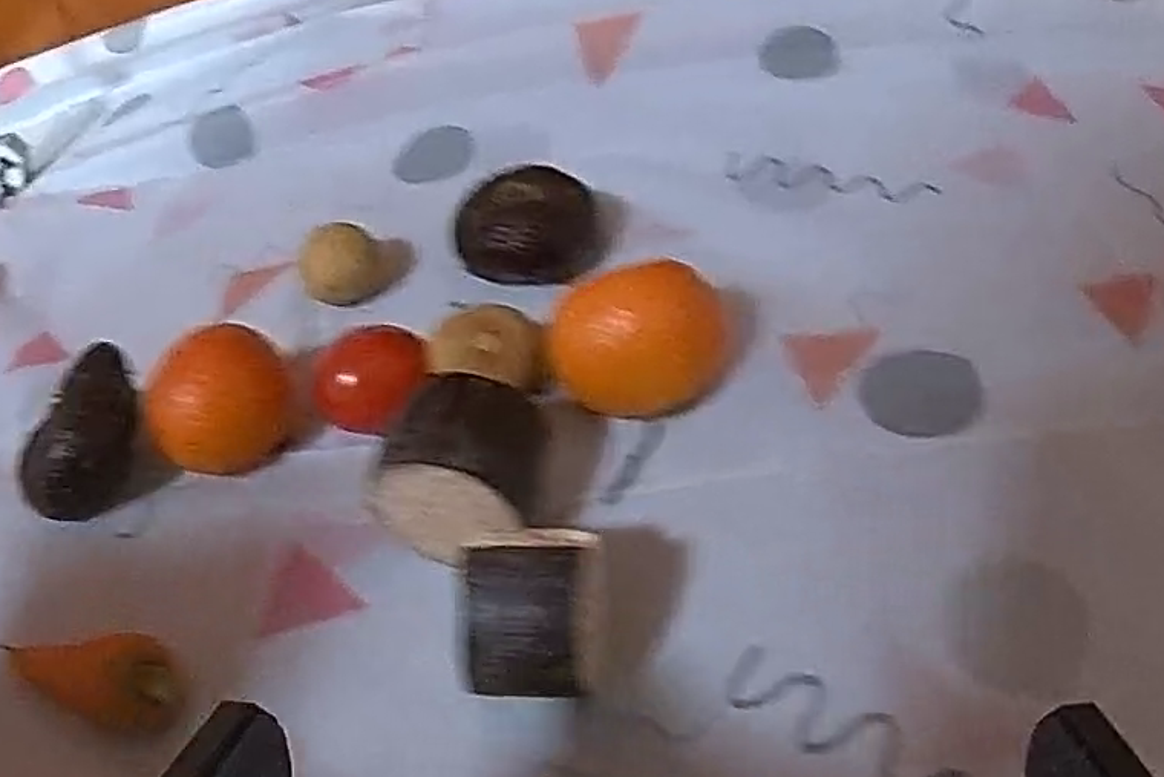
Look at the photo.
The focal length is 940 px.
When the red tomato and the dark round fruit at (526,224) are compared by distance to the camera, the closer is the red tomato.
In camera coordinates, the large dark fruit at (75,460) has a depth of 0.21 meters.
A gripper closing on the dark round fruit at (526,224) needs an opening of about 0.04 meters.
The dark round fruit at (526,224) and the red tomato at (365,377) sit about 0.07 meters from each other.
